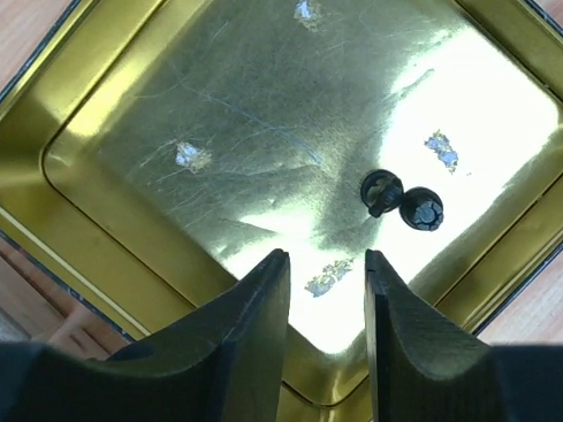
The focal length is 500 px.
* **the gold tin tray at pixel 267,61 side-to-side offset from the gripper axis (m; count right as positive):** -0.027
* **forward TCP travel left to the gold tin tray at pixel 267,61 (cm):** 9.3
